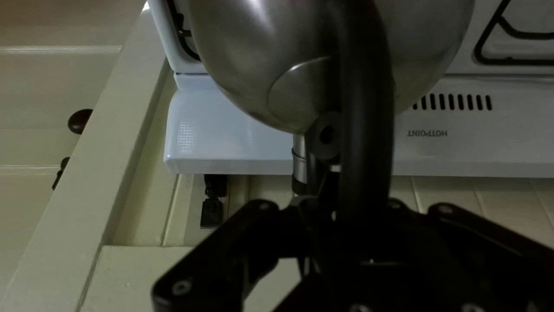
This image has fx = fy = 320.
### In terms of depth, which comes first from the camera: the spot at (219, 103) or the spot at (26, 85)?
The spot at (219, 103)

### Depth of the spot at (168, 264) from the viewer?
Approximately 36.7 centimeters

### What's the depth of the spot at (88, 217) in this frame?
Approximately 40.0 centimeters

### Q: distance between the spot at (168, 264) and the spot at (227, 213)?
Approximately 9.1 centimeters

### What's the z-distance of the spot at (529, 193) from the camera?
Approximately 42.9 centimeters

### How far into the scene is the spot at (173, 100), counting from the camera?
Approximately 39.0 centimeters

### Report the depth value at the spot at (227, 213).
Approximately 41.0 centimeters

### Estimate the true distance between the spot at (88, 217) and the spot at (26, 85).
Approximately 55.5 centimeters

